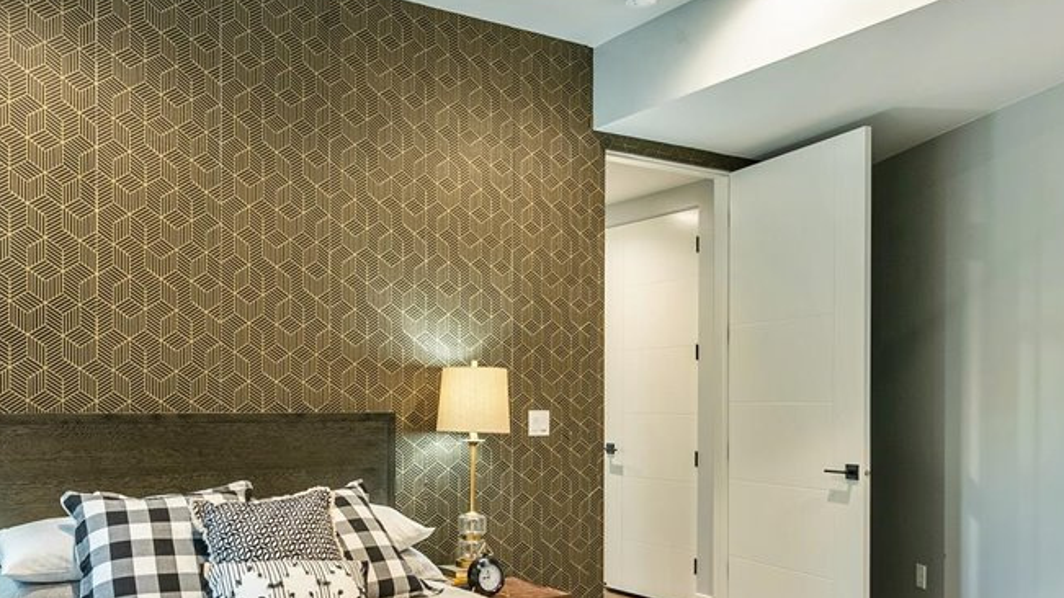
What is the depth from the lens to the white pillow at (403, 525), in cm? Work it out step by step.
Edge pixels: (371, 506), (431, 536)
Real span parallel to the image plane: about 24.0 cm
Span in pixels = sqrt((431 - 371)^2 + (536 - 506)^2) = 67 px
Focal length: about 970 px
Distance = focal length * real span / span in pixels = 970 * 24.0 / 67 = 347.5 cm
